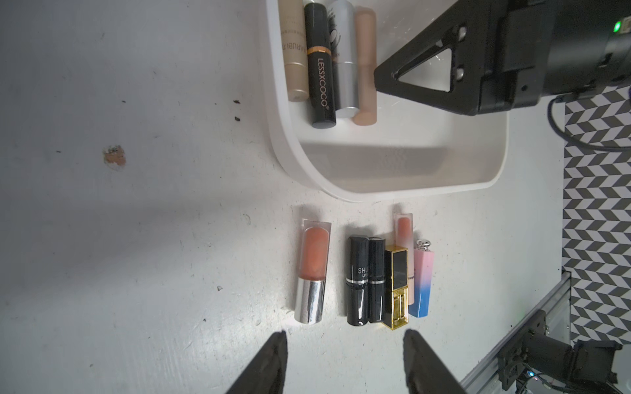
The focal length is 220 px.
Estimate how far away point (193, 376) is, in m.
0.153
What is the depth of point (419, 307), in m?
0.251
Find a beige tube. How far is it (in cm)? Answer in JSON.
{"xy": [364, 118], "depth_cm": 20.3}
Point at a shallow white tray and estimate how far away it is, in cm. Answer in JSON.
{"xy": [428, 151], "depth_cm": 27.3}
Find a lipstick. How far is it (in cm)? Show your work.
Pixel: (316, 230)
Endpoints: (298, 271), (325, 273)
Size in the image = √((325 - 298)² + (273 - 271)²) = 27 px
Actual size ≈ 2.2 cm
Distance from the camera = focal length · actual size / size in the image = 220 · 2.2 / 27 = 17.9 cm
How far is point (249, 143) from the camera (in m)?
0.166
